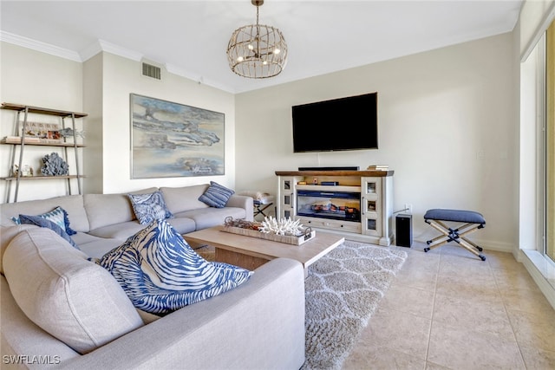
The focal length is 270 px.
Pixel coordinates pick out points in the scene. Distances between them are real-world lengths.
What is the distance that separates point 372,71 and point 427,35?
818mm

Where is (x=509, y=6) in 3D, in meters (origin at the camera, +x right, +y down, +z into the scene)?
(2.40, -1.85, 2.79)

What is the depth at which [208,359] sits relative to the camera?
0.81 m

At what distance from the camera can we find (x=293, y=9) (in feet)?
9.14

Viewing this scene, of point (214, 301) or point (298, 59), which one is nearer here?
point (214, 301)

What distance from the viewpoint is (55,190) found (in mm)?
3523

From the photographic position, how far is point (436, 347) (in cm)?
155

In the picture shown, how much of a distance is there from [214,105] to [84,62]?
2017mm

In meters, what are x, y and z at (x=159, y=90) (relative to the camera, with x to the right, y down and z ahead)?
(-1.81, -1.45, 4.11)

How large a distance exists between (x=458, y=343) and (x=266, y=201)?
3.41 metres

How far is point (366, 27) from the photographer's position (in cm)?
316

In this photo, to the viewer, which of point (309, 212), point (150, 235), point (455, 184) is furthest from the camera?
point (309, 212)

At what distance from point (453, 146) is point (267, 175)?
3.00 m

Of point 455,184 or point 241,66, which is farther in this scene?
point 241,66

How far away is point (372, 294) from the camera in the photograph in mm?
2174

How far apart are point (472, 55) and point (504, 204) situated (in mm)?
1882

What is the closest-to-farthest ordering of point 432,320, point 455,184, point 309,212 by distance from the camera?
point 432,320 → point 455,184 → point 309,212

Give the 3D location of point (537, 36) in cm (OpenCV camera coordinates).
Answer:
(236, -135, 244)

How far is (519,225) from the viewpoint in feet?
9.41

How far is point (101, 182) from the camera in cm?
353

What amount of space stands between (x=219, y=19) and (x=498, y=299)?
3.71 metres

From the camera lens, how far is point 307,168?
4.45m

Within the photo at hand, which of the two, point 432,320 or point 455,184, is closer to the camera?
point 432,320
